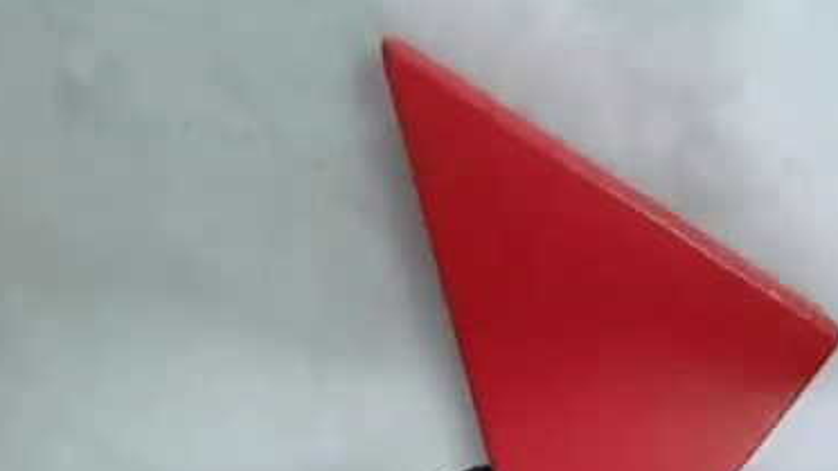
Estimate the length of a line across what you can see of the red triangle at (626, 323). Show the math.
True size ≈ 4.2 cm
Edges: (465, 367), (778, 282)
Apparent size = √((778 - 465)² + (367 - 282)²) = 324 px
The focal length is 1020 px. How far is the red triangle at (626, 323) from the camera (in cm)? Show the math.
Distance from the camera = focal length × true size / apparent size = 1020 × 4.2 / 324 = 13.2 cm
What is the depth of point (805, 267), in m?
0.14
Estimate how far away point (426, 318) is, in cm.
14.0
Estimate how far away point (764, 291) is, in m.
0.13
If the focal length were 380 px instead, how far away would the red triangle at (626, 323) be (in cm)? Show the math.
Distance from the camera = focal length × true size / apparent size = 380 × 4.2 / 324 = 4.9 cm
